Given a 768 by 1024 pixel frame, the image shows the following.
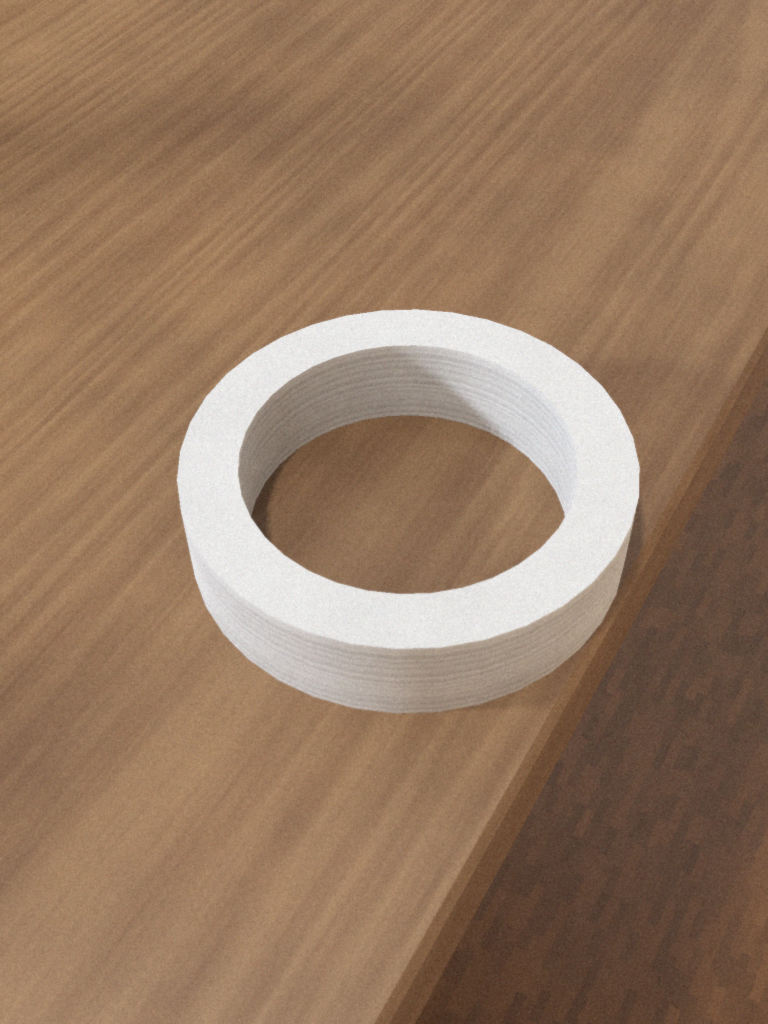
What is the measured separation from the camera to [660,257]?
0.357 m

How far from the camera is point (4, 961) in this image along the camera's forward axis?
8.82 inches

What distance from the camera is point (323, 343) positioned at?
29.8 cm

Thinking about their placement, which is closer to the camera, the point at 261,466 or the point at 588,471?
the point at 588,471

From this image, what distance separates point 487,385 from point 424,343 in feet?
0.061

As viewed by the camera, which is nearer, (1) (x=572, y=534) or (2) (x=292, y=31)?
(1) (x=572, y=534)

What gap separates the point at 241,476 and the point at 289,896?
95 mm

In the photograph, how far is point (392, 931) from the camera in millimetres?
227

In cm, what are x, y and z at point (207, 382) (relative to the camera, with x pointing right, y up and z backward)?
(-4.7, 3.5, -32.5)

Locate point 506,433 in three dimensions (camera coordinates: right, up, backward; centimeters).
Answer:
(3.1, 2.0, -30.7)

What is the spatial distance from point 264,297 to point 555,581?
0.142 meters

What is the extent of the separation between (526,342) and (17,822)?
0.522 feet

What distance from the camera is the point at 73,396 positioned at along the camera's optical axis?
0.322m

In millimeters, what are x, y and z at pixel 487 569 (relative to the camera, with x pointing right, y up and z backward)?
(24, -13, -282)

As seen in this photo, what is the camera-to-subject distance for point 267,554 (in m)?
0.255

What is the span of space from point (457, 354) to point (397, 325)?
0.057ft

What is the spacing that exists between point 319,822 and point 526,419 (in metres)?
0.112

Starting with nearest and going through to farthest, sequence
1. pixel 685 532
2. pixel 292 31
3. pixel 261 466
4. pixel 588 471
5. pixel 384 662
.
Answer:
pixel 384 662 < pixel 588 471 < pixel 261 466 < pixel 292 31 < pixel 685 532

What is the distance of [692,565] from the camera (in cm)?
139.9

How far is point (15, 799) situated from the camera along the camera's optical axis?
0.805 ft

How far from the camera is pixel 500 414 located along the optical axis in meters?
0.304

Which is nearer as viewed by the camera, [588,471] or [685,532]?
[588,471]

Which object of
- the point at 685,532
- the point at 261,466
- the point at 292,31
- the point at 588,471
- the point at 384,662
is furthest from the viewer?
the point at 685,532
